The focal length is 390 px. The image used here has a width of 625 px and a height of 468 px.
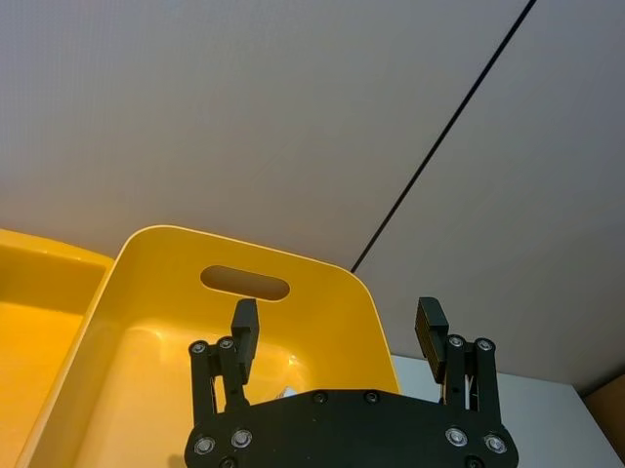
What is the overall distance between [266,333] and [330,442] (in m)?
0.29

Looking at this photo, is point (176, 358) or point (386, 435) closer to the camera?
point (386, 435)

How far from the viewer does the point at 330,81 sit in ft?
0.80

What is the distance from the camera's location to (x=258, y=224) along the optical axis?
1.034 feet

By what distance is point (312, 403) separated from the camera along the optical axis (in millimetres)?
118

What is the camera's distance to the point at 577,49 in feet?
0.80

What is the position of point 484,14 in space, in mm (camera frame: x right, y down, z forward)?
(102, -131, 227)

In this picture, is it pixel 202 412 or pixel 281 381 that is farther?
pixel 281 381

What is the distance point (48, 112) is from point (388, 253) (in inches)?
10.88

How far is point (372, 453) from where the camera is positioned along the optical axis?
10.3 cm

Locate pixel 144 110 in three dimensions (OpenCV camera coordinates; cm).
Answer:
(-11.0, -8.0, 24.6)

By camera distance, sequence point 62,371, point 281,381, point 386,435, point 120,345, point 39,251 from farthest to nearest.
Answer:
1. point 281,381
2. point 120,345
3. point 39,251
4. point 62,371
5. point 386,435

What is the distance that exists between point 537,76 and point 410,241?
0.16m

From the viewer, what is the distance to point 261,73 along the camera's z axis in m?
0.24

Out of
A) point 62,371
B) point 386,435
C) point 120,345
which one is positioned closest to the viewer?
point 386,435

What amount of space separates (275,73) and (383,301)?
0.25 m

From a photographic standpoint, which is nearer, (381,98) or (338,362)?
(381,98)

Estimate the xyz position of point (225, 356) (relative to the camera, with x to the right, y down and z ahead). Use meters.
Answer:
(-0.033, 0.046, 0.144)

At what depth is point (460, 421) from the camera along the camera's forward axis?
112 millimetres

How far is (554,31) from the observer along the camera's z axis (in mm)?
236

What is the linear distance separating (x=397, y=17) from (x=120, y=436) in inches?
13.54

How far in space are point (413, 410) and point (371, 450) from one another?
0.02 m

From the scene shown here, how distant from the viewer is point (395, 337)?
1.453 ft
